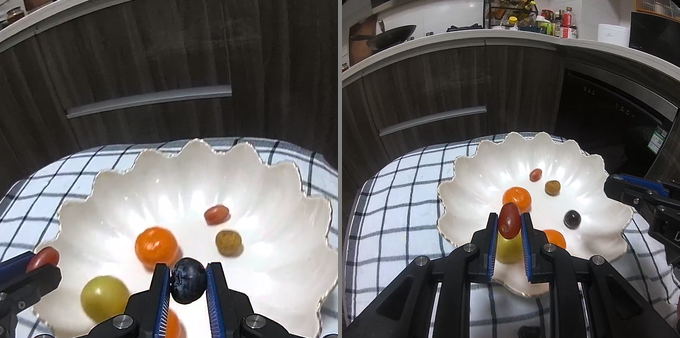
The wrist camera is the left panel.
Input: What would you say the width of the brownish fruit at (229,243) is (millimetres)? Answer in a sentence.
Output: To grasp the brownish fruit at (229,243), the gripper must open about 27mm.
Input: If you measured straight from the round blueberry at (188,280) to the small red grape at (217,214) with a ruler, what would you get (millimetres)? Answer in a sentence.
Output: The distance of the round blueberry at (188,280) from the small red grape at (217,214) is about 191mm.
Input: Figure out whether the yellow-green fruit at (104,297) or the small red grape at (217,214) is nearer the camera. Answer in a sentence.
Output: Of the small red grape at (217,214) and the yellow-green fruit at (104,297), the camera is closer to the yellow-green fruit.
